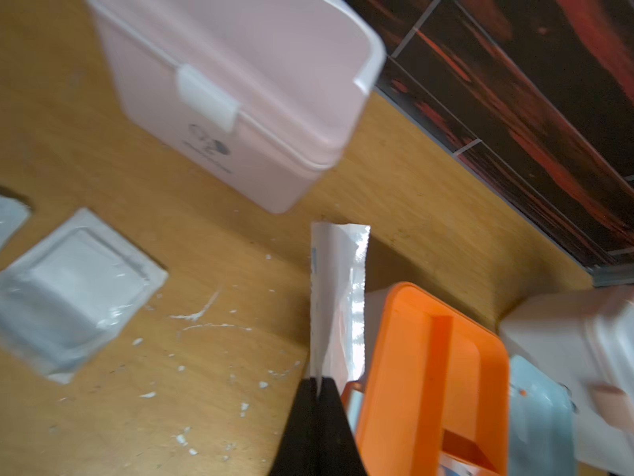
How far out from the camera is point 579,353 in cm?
36.0

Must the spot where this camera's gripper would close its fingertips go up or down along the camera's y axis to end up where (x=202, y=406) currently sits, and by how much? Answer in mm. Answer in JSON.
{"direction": "down", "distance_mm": 101}

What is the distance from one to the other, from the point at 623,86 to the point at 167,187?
2.007 ft

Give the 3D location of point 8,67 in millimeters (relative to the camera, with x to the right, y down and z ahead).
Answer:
(-298, -154, 253)

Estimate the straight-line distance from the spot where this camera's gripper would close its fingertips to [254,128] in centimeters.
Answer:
18.1

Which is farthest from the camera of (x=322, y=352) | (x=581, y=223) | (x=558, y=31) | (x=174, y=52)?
(x=581, y=223)

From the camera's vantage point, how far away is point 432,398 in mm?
235

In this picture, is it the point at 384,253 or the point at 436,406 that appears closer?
the point at 436,406

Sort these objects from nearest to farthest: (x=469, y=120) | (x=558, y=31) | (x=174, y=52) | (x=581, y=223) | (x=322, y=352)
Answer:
(x=322, y=352)
(x=174, y=52)
(x=558, y=31)
(x=469, y=120)
(x=581, y=223)

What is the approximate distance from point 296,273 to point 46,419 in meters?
0.247

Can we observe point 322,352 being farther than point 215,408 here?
No

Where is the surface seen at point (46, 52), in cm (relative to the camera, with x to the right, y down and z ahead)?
(-28.0, -17.9, 27.1)

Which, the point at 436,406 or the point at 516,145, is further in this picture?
the point at 516,145

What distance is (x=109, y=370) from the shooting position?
230 millimetres

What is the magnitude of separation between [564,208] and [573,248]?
154 mm

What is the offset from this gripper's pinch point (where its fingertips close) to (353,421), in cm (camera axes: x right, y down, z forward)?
(2.7, 6.8, 9.1)

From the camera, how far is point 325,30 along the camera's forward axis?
0.231 meters

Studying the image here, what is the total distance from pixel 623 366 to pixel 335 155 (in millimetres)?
433

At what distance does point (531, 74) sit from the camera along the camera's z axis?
0.402 metres

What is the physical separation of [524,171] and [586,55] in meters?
0.212

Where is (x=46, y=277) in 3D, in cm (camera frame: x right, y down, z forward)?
(-23.4, 3.1, 22.4)

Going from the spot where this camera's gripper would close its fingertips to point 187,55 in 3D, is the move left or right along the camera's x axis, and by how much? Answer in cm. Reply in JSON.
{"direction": "left", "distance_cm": 8.7}

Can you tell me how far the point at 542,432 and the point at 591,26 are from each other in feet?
1.543

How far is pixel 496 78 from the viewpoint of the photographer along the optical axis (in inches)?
16.62

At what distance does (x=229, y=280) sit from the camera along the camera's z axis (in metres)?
0.294

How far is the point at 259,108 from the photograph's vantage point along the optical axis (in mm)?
194

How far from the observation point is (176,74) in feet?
0.627
